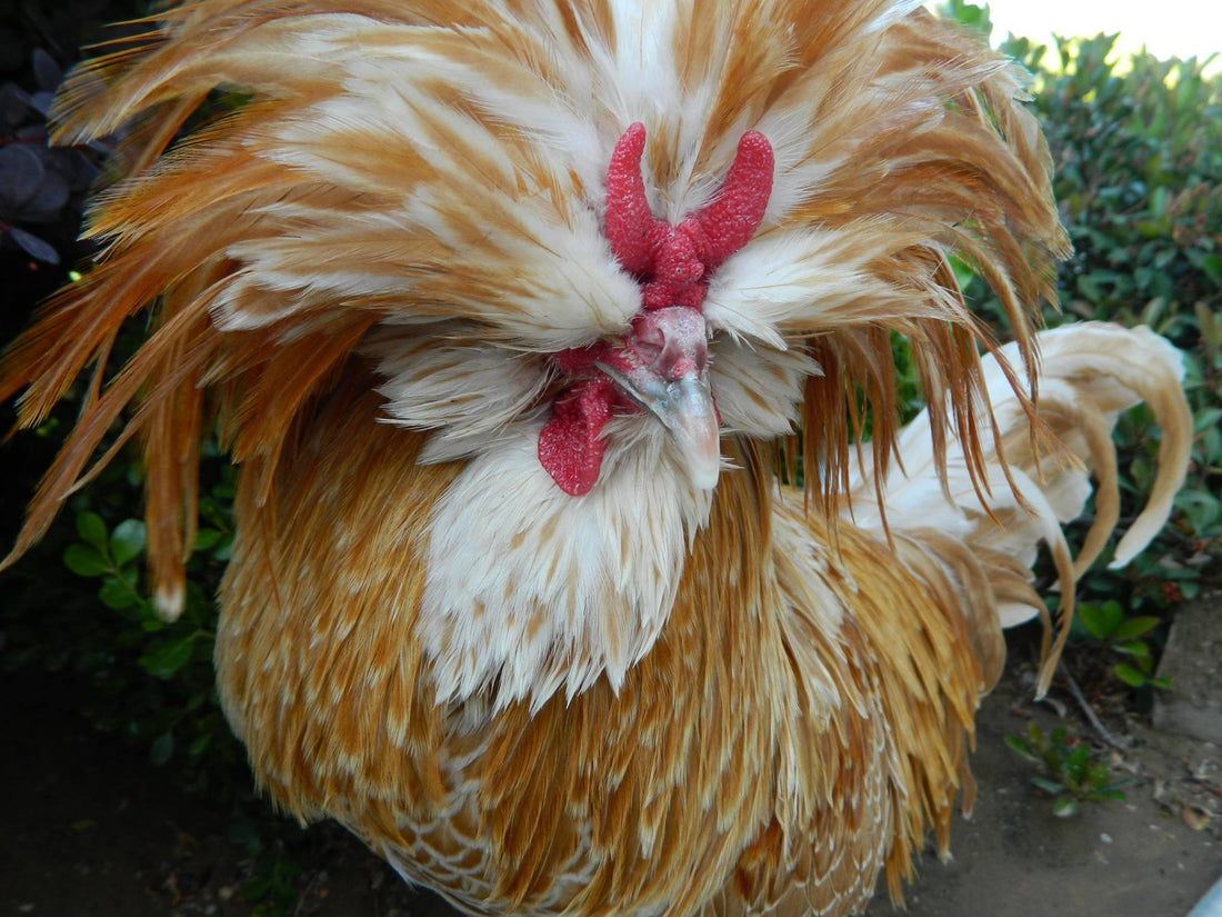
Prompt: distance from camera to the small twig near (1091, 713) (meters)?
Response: The small twig near (1091, 713) sits about 0.739 m away.

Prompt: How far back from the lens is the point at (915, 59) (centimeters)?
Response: About 34.9 cm.

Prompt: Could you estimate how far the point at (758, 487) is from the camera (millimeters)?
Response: About 395 mm.

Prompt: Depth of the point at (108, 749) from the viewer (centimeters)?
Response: About 63.8 cm from the camera.

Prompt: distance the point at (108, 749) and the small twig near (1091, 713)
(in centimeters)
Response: I get 54.4 cm.

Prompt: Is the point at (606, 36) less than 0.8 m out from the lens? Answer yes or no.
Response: Yes

